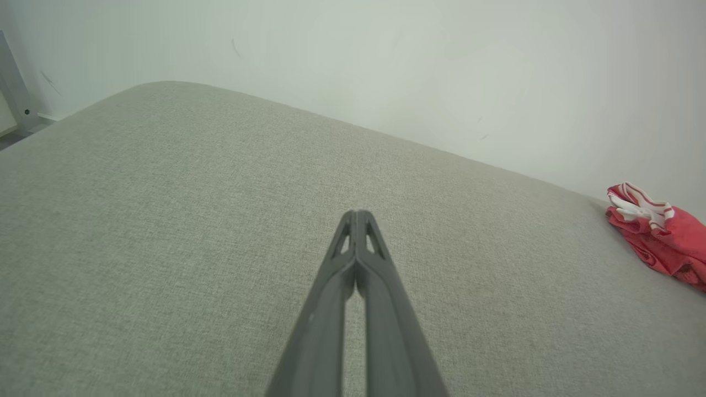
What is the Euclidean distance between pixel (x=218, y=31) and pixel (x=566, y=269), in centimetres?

Approximately 65.6cm

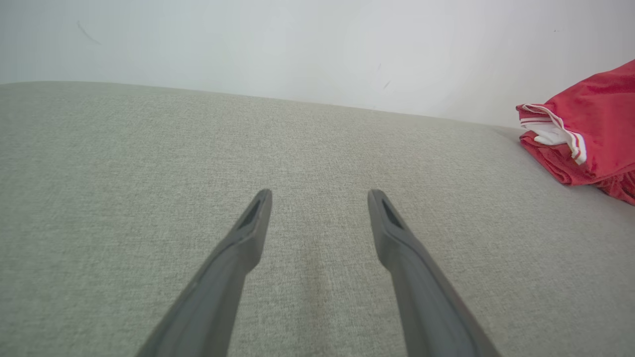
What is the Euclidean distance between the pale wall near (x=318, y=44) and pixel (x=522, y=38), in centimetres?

Approximately 47.8cm

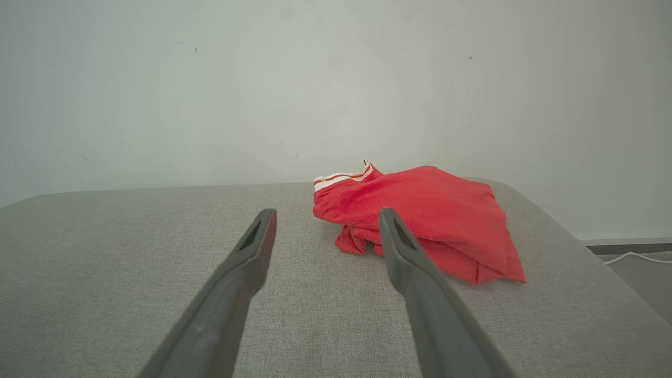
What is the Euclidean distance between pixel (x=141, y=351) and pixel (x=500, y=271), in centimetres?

Approximately 32.5cm

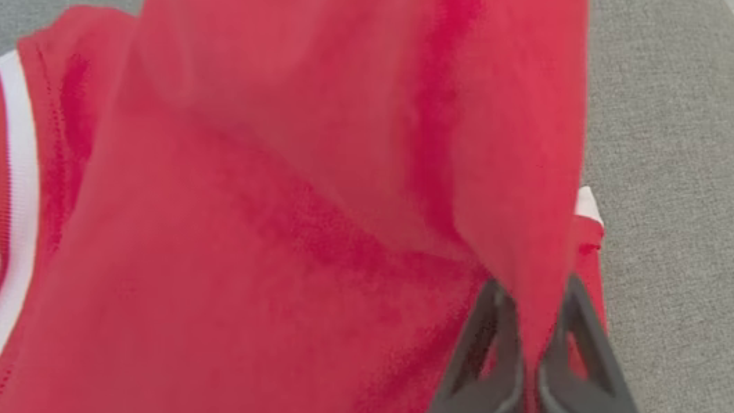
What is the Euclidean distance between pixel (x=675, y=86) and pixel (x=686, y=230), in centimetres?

Approximately 8.0cm

